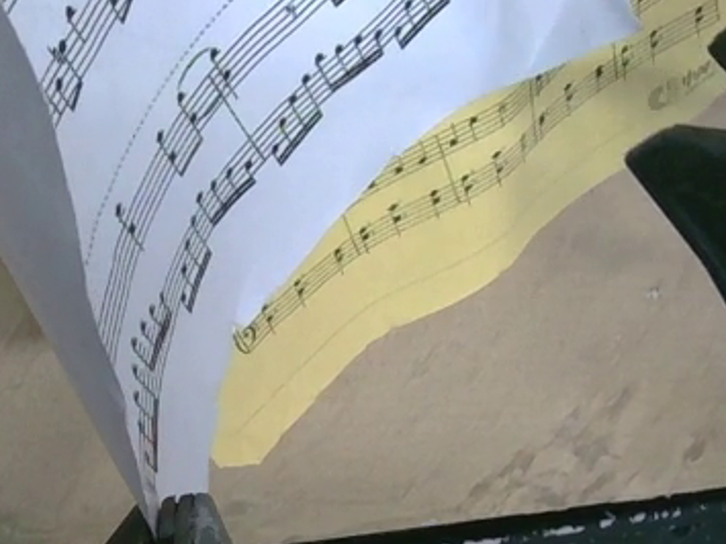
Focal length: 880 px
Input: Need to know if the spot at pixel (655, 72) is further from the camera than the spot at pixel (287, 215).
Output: yes
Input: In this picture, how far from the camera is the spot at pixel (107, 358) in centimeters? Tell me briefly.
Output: Maybe 14.8 centimeters.
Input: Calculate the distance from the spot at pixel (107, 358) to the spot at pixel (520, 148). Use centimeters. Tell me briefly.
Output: Just about 14.4 centimeters.
